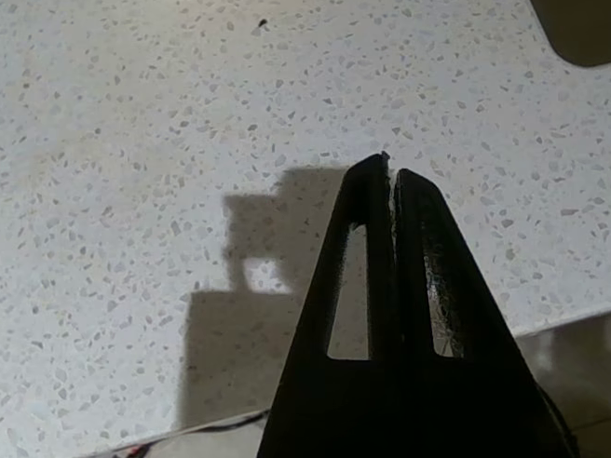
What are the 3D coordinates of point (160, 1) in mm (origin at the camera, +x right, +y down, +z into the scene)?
(-69, -108, 286)

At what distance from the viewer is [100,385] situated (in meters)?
0.239

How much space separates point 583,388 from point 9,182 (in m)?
1.005

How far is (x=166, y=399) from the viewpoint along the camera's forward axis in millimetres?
236

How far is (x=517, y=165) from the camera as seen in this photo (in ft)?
0.813

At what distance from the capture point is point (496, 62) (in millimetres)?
262

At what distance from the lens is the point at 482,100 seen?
0.845 ft

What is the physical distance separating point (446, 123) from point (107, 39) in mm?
161

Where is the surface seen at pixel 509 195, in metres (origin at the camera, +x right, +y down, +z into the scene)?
(0.084, -0.014, 0.245)

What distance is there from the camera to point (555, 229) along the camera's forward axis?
23.9 cm

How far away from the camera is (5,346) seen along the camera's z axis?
0.246 metres

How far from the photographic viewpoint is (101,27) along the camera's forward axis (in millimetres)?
284

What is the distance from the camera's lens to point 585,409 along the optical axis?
3.308 ft

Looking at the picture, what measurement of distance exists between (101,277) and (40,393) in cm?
4.9

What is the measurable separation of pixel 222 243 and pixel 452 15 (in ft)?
0.480

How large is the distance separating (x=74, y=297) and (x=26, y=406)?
0.146 feet

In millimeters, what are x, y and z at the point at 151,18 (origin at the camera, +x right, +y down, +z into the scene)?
(-72, -99, 283)

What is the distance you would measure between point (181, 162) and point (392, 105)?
95mm
